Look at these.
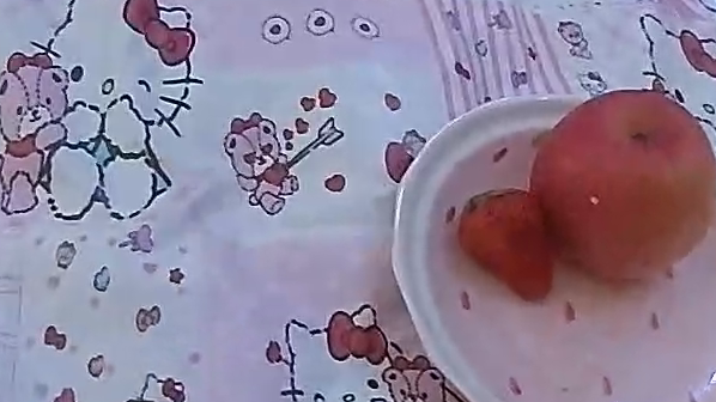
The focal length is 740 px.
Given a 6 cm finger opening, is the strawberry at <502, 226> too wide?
No
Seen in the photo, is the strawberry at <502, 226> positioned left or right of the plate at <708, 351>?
left
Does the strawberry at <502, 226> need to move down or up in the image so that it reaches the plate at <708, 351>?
down
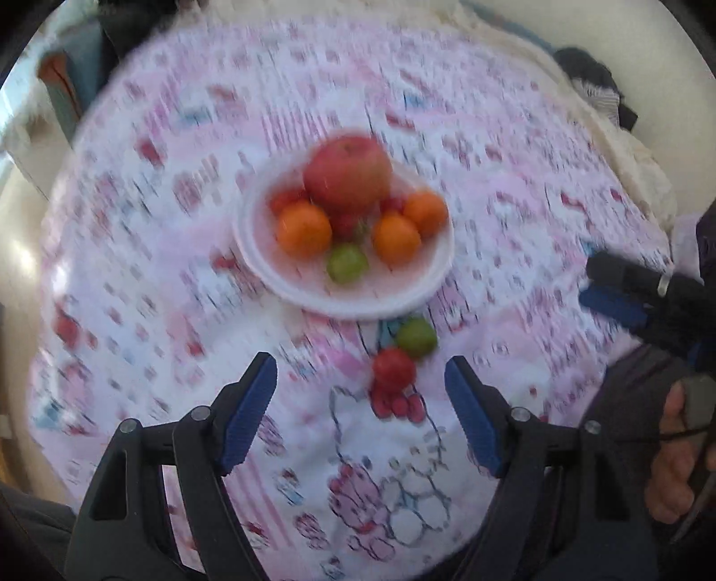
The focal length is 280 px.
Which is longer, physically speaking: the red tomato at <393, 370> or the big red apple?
big red apple
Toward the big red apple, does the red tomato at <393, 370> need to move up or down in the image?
up
